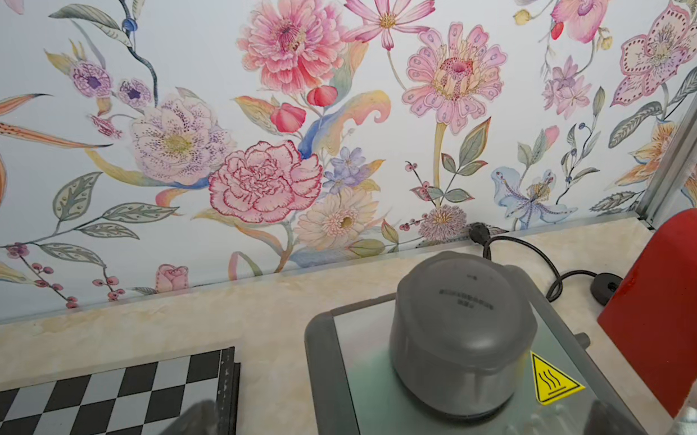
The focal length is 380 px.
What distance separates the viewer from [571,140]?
60.8 centimetres

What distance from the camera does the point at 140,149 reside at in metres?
0.508

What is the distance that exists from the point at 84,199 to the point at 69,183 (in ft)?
0.083

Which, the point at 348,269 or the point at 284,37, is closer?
the point at 284,37

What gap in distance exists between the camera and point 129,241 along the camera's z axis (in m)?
0.587

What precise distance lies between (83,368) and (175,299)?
0.417 feet

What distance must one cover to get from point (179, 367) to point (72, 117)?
0.297m

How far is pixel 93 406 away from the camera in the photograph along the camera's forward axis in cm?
46.5

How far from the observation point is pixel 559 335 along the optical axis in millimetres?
223

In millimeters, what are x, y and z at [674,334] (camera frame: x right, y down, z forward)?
(403, 136, 414)

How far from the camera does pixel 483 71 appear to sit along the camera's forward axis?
0.509 metres

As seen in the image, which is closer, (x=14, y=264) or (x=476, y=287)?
(x=476, y=287)

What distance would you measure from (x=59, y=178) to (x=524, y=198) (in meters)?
0.696

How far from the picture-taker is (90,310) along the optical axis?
2.003 feet

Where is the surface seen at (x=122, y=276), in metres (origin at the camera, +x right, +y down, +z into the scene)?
(-0.330, 0.083, 0.625)

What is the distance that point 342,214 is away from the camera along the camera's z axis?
62.1cm

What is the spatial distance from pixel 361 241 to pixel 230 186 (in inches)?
8.97

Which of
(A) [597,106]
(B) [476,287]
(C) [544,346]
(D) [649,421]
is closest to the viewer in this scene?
(B) [476,287]

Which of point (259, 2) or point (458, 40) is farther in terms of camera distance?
point (458, 40)

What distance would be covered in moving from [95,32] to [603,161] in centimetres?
77.4

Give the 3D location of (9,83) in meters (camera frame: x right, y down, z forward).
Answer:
(-0.346, -0.131, 0.447)

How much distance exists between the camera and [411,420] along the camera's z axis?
7.72 inches

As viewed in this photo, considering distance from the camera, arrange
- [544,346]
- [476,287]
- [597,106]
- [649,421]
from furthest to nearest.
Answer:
[597,106] > [649,421] > [544,346] > [476,287]
